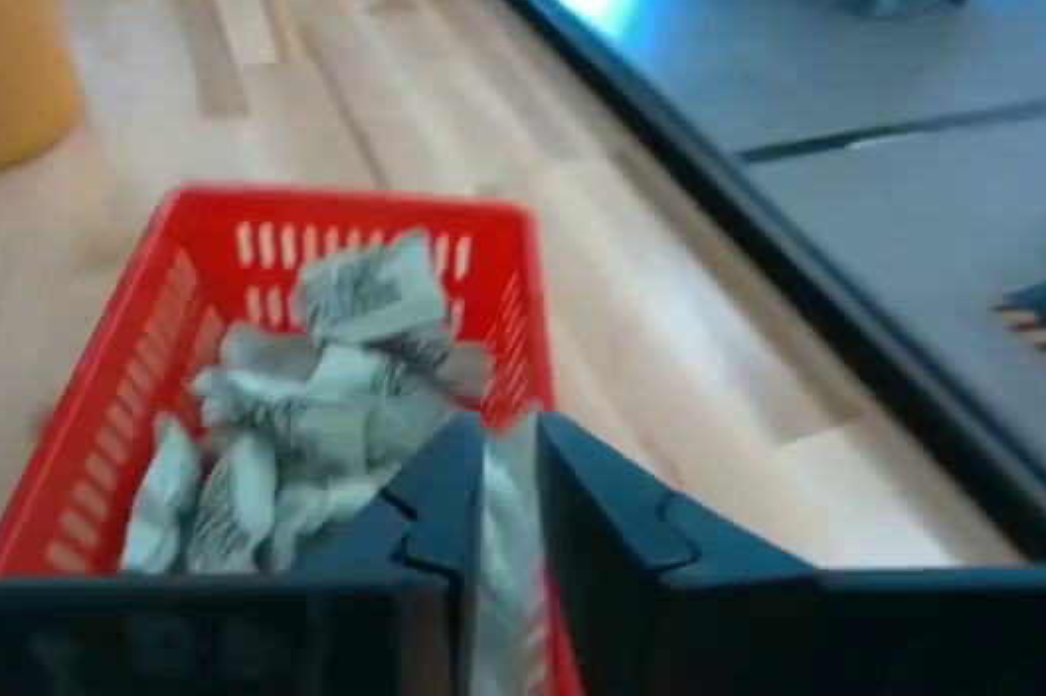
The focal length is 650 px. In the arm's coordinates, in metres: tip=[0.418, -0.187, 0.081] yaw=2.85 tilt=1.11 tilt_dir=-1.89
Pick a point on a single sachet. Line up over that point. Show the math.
Single sachet: pixel (507, 548)
Spot straight below the gripper: (503, 529)
Error right in the picture ≈ 0.001 m
Error up in the picture ≈ -0.004 m
Picture right, in the arm's axes = (cos(yaw), sin(yaw)) = (cos(2.85), sin(2.85)) = (-0.958, 0.287)
Picture up, in the arm's axes = (-sin(yaw), cos(yaw)) = (-0.287, -0.958)
Move = error right · picture right + error up · picture up = 0.001 · (-0.958, 0.287) + (-0.004) · (-0.287, -0.958) = (0.000, 0.004) m
New position = tip + move = (0.418, -0.187) + (0.000, 0.004) = (0.418, -0.183) m
Distance to move = √(0.000² + 0.004²) = 0.004 m
Already lined up (within 0.02 m)? 0.004 < 0.02, so yes
